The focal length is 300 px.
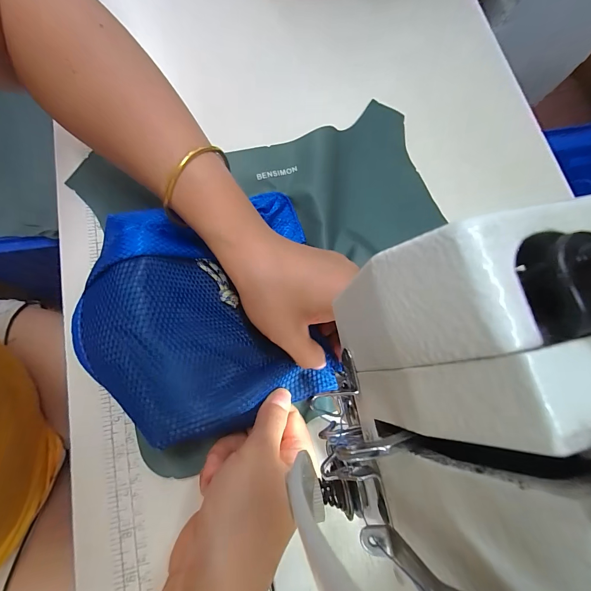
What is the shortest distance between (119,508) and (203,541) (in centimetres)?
10.4

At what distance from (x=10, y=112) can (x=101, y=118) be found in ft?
1.658

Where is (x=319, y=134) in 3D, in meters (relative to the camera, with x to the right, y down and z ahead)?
(0.023, -0.151, 0.285)

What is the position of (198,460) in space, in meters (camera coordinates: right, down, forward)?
(-0.071, 0.121, 0.222)

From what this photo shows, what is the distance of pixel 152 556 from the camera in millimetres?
208

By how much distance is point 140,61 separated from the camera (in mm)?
188

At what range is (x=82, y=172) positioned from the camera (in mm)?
274

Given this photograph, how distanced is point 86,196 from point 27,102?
39.4 centimetres

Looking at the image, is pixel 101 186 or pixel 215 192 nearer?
pixel 215 192

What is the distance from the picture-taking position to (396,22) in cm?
43.0

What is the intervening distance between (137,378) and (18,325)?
10.89 inches

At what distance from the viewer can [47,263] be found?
574 mm

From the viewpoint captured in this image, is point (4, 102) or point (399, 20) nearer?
point (399, 20)

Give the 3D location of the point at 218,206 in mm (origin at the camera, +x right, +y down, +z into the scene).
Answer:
(-49, -56, 192)

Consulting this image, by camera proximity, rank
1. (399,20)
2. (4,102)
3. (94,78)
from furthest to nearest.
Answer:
(4,102) > (399,20) > (94,78)

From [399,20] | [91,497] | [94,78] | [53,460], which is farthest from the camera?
[399,20]

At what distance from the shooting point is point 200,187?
188mm

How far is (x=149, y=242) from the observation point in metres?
0.216

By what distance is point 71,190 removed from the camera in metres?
0.270

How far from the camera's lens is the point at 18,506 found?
279mm

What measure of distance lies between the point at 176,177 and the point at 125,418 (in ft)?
0.587

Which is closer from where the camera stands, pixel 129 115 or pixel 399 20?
pixel 129 115

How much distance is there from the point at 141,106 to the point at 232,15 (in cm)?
40.5
